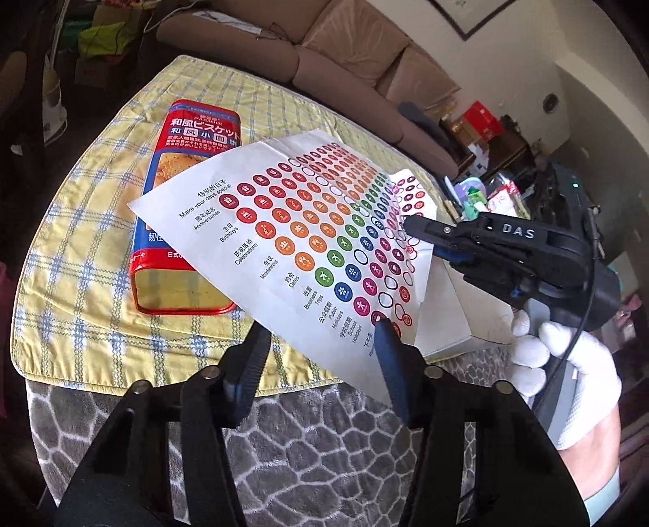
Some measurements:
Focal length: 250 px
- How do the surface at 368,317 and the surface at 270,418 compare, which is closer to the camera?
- The surface at 368,317
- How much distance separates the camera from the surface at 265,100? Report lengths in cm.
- 31.4 cm
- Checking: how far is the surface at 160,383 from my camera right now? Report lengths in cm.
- 12.7 cm
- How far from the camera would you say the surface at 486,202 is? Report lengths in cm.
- 73.3 cm
